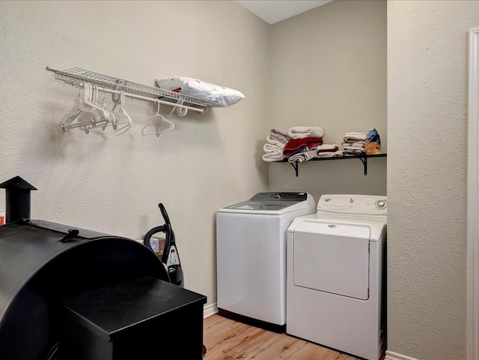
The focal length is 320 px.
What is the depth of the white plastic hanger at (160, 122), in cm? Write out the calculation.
Opposite edges: (159, 100), (141, 134)
Actual span ≈ 29.0 cm
Span in the image = √((159 - 141)² + (134 - 100)²) = 38 px
Distance = focal length · actual span / span in the image = 320 · 29.0 / 38 = 244.2 cm
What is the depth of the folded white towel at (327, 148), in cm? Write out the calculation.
Opposite edges: (317, 148), (338, 148)
Actual span ≈ 19.2 cm
Span in the image = 338 - 317 = 21 px
Distance = focal length · actual span / span in the image = 320 · 19.2 / 21 = 292.6 cm
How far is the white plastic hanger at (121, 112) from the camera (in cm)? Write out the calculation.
Opposite edges: (121, 90), (122, 134)
Actual span ≈ 27.6 cm
Span in the image = √((122 - 121)² + (134 - 90)²) = 44 px
Distance = focal length · actual span / span in the image = 320 · 27.6 / 44 = 200.7 cm
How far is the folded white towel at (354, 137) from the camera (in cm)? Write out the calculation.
Opposite edges: (343, 137), (366, 136)
Actual span ≈ 19.5 cm
Span in the image = √((366 - 343)² + (137 - 136)²) = 23 px
Distance = focal length · actual span / span in the image = 320 · 19.5 / 23 = 271.3 cm
